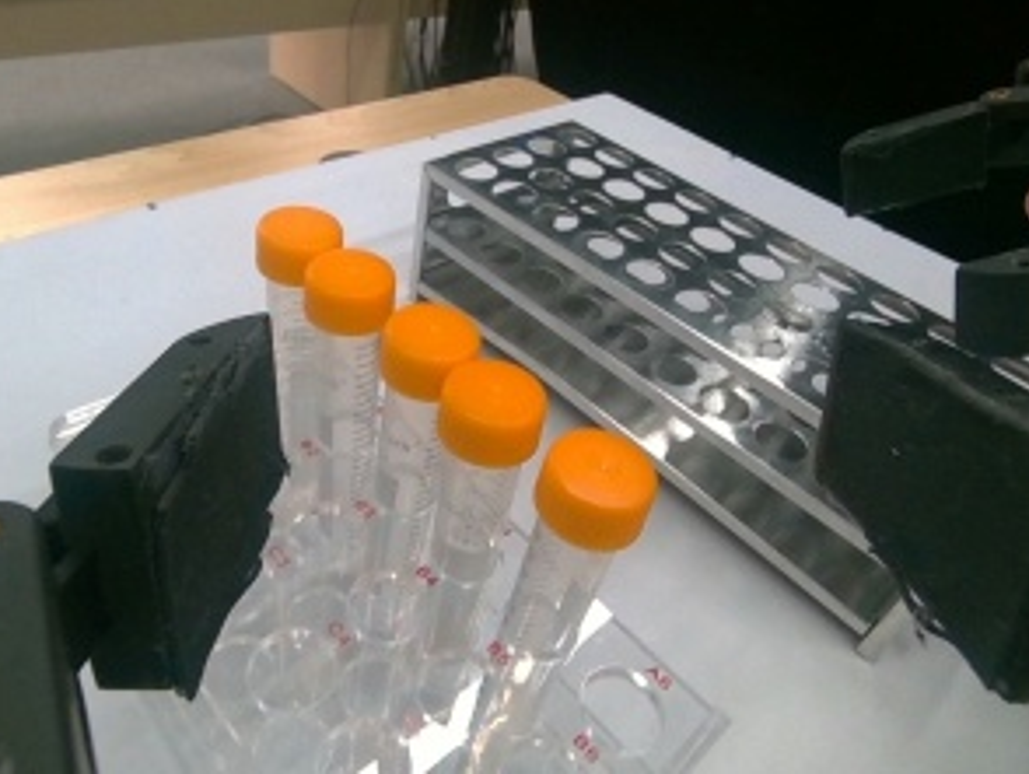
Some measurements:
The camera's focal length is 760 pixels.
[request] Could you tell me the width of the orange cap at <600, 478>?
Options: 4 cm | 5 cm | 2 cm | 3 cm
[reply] 2 cm
